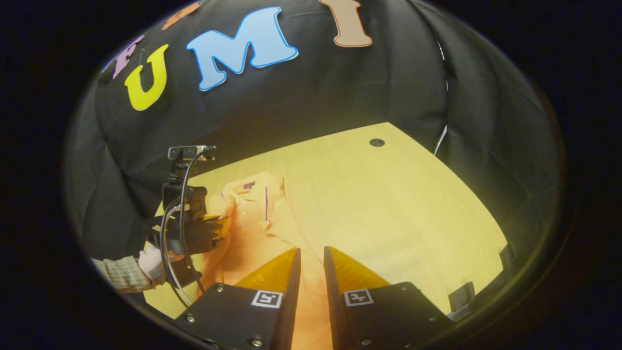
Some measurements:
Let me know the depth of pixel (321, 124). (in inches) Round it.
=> Around 23 inches.
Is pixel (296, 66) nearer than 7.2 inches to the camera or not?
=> no
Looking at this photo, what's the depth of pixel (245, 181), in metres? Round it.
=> About 0.49 metres.
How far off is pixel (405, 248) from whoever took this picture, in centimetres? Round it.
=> That's 22 centimetres.
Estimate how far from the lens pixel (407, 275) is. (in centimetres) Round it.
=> That's 18 centimetres.
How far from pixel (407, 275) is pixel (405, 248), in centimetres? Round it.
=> Approximately 6 centimetres.
